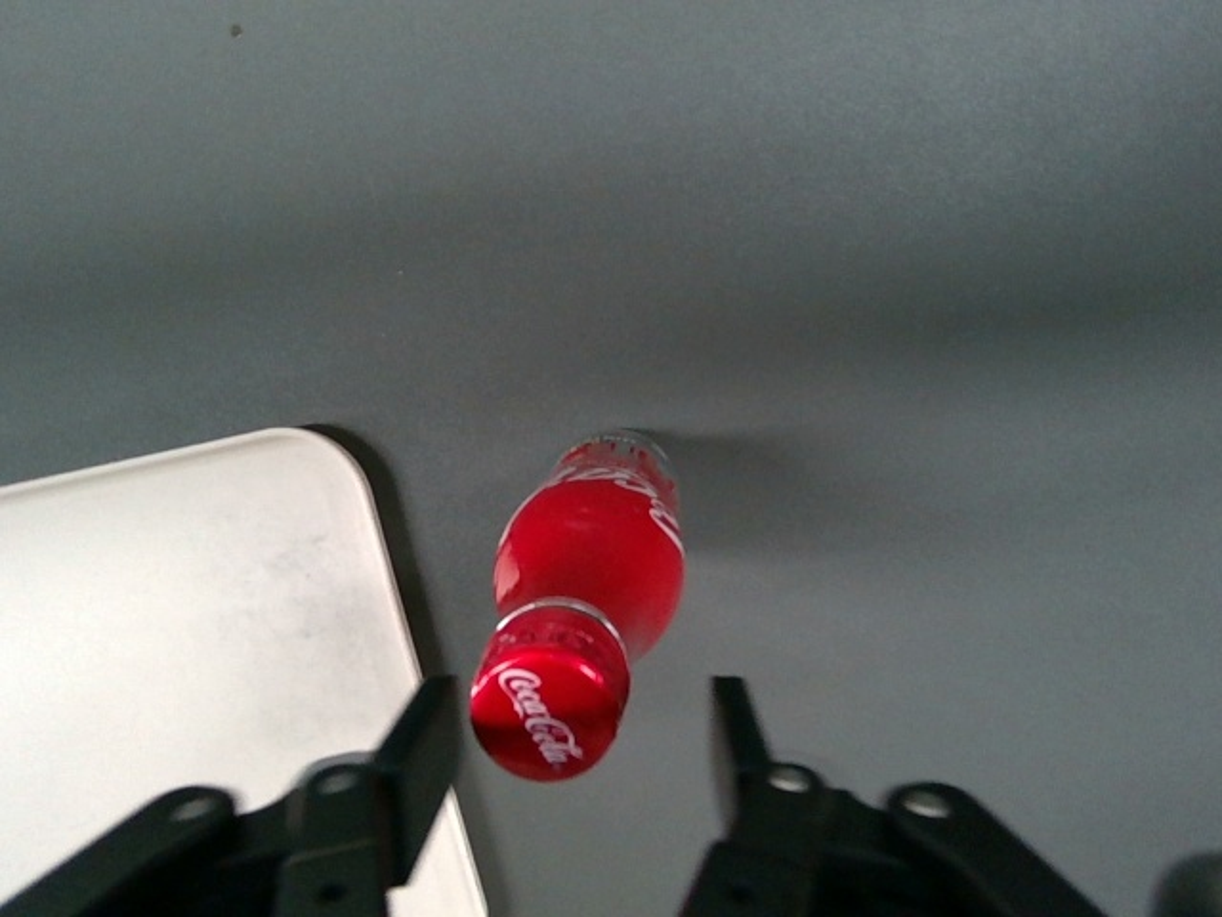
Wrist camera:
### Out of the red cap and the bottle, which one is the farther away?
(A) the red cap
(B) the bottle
B

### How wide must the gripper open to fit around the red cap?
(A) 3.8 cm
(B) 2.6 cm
B

